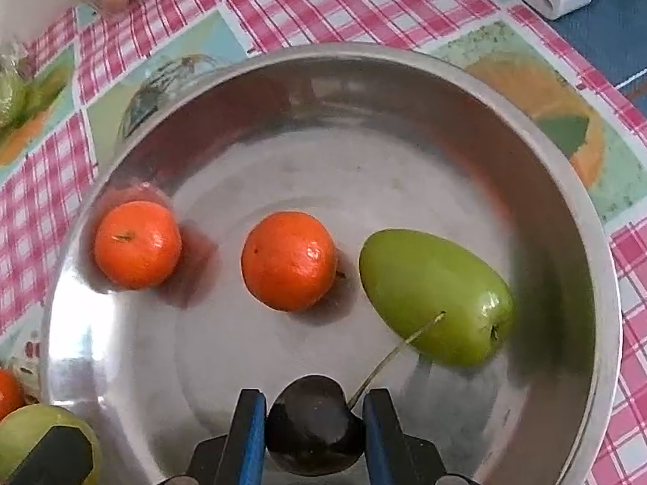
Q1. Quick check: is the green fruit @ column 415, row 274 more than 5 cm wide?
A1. No.

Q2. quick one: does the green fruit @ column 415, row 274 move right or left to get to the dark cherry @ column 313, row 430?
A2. Left.

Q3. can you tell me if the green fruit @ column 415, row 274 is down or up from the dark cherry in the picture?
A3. Up.

